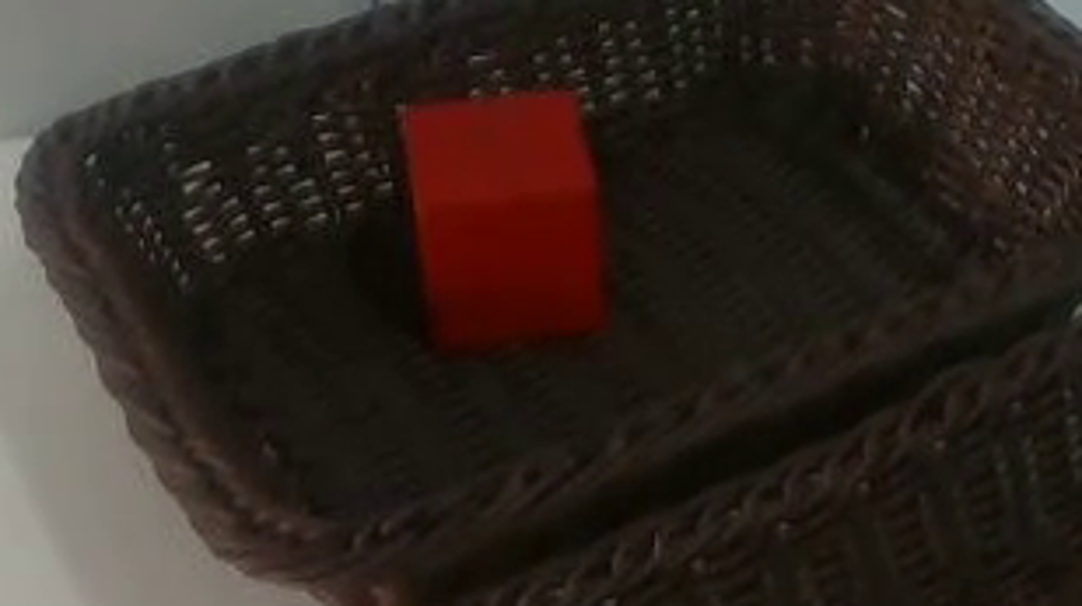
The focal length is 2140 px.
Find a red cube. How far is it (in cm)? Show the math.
Position in the image: (509, 229)
Endpoints: (493, 99), (522, 342)
Apparent span = sqrt((522 - 493)^2 + (342 - 99)^2) = 245 px
Physical span: about 6.8 cm
Depth = focal length * physical span / apparent span = 2140 * 6.8 / 245 = 59.4 cm
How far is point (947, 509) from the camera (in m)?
0.532
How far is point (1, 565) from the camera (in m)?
0.569
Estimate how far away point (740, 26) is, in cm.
68.1
